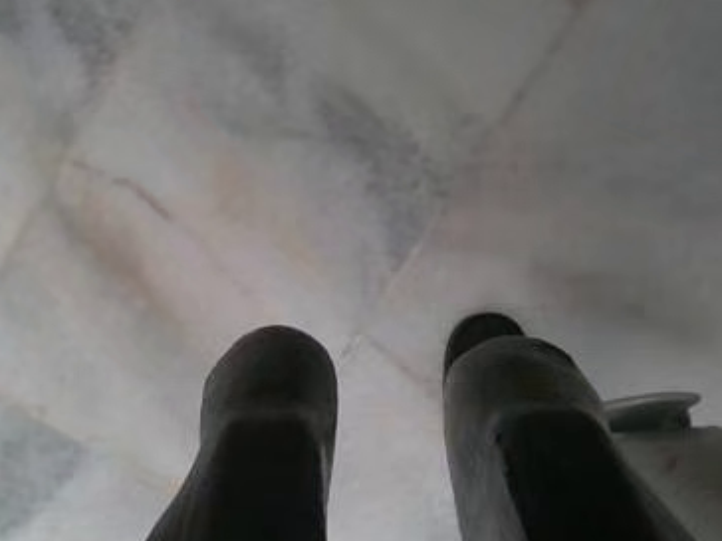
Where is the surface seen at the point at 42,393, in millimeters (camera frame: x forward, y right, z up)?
(610, -246, -95)

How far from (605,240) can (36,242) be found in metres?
0.425

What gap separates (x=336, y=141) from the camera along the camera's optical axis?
60.2 cm

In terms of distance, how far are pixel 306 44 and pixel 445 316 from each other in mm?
224

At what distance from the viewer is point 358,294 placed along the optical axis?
23.65 inches

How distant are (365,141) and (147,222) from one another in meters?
0.174

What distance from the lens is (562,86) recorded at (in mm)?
594

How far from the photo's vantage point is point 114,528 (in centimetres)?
60.6

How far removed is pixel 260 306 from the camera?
1.982 ft

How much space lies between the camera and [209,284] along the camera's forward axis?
606mm

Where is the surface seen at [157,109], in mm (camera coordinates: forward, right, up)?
(607, -152, 119)

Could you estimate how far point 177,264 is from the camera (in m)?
0.607

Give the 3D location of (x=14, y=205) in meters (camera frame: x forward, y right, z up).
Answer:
(0.612, -0.264, 0.050)

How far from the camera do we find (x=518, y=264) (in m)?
0.595

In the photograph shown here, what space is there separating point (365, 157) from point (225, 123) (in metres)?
0.108

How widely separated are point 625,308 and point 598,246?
4.9cm

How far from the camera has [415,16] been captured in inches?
23.58

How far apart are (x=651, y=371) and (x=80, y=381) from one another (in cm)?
42.8
